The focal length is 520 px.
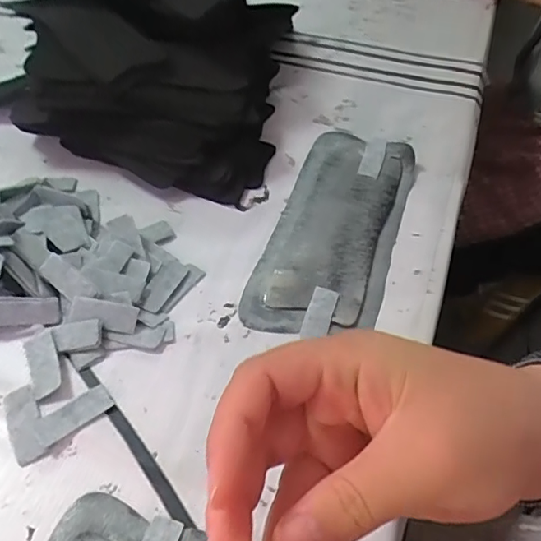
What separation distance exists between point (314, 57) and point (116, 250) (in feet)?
1.310

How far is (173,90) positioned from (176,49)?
62mm

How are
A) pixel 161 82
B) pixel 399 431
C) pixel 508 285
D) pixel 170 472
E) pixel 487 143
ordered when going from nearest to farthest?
pixel 399 431
pixel 170 472
pixel 161 82
pixel 487 143
pixel 508 285

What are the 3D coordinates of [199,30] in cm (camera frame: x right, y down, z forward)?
(-6.8, -23.0, 49.6)

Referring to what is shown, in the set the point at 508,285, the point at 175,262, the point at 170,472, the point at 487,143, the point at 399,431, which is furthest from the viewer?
the point at 508,285

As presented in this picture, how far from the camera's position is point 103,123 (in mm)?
462

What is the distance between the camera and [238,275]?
0.406 m

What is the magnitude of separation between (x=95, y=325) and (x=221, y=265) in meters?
0.107

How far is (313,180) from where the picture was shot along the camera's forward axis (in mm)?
476

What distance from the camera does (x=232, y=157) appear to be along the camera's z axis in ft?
1.530

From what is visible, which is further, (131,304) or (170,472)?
(131,304)

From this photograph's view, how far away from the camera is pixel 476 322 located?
1.156 metres

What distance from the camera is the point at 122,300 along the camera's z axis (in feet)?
1.206

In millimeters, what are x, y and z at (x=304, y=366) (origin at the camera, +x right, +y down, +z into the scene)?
(12, 33, 181)

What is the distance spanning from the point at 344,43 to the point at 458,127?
224mm

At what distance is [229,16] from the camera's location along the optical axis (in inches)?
20.50

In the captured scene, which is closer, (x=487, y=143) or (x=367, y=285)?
(x=367, y=285)

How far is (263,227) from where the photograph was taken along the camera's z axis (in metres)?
0.444

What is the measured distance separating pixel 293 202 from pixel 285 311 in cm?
11.9

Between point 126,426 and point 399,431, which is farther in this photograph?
point 126,426

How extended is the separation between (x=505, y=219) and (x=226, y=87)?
1.759 feet

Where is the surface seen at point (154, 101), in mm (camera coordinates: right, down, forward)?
(-102, -148, 455)

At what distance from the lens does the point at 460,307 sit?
114.7cm
